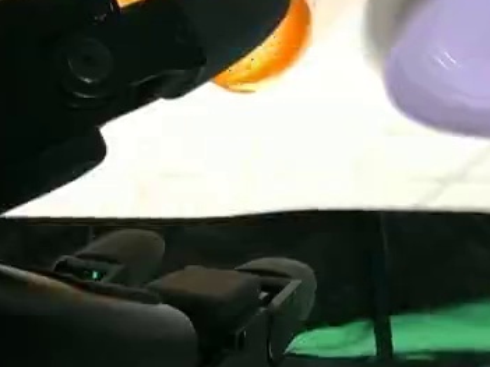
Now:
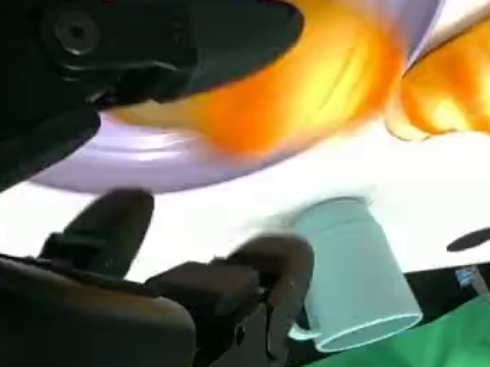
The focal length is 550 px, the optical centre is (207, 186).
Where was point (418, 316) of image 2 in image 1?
out of view
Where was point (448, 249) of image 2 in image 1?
out of view
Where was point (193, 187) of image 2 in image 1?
out of view
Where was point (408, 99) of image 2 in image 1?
out of view
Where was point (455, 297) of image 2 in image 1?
out of view
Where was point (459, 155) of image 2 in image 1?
out of view
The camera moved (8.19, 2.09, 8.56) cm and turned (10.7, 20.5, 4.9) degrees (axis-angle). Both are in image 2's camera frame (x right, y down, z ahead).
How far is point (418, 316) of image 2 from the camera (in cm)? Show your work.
Match in image 1: out of view, so can't triangulate
Depth ≈ 39.1 cm
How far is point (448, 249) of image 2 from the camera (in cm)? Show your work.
Match in image 1: out of view, so can't triangulate
Depth ≈ 59.6 cm
